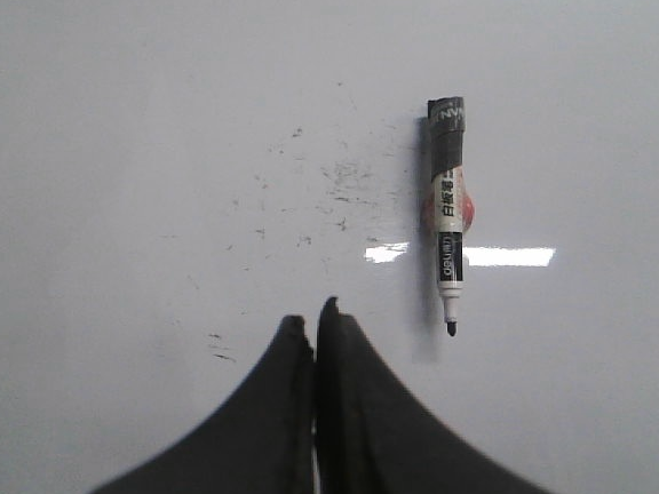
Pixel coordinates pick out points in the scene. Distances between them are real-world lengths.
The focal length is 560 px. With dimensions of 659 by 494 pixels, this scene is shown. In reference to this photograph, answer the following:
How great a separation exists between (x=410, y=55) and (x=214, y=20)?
0.418 feet

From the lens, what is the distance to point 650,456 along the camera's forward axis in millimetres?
340

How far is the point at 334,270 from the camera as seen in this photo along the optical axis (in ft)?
1.134

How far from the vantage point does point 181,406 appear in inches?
13.83

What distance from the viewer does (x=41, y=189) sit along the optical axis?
0.348 m

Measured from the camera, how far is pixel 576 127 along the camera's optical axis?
0.357m

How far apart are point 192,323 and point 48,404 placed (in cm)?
10.7

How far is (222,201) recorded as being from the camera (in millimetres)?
347

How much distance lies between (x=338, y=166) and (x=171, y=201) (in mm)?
106

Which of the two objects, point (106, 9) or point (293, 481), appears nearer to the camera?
point (293, 481)

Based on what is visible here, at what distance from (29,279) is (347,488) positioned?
0.336 m

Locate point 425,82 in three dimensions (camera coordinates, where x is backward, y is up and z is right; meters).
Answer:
(-0.357, 0.105, 0.061)

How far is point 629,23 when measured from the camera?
0.361m

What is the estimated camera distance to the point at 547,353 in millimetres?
347

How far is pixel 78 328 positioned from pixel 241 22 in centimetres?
21.9

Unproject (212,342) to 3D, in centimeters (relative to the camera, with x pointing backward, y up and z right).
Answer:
(-34.5, -5.8, -7.2)

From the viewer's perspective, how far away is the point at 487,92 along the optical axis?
359 millimetres

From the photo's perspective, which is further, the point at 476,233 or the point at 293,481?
the point at 476,233

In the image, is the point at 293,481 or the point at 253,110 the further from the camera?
the point at 253,110

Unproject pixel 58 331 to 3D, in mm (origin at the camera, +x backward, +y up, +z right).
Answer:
(-352, -52, -169)

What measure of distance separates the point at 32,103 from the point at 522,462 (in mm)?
372
